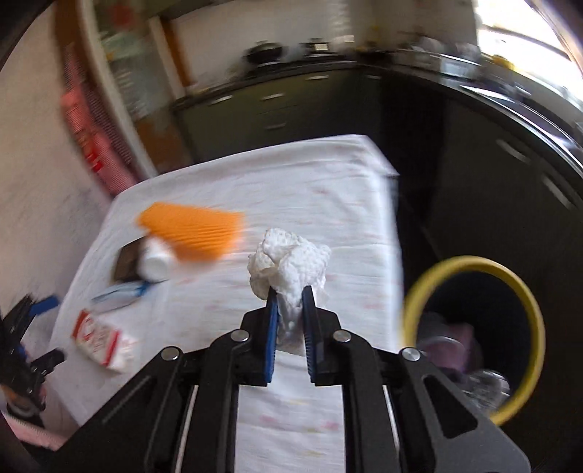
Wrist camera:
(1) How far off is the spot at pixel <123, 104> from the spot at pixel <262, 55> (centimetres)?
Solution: 95.6 cm
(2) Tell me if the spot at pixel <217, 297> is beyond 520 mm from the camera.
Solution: No
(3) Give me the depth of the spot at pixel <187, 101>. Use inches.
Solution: 47.1 in
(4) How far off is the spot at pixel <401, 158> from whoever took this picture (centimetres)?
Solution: 103.3 cm
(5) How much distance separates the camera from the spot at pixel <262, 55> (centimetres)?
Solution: 113.2 cm
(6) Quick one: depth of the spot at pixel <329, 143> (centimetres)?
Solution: 37.4 cm
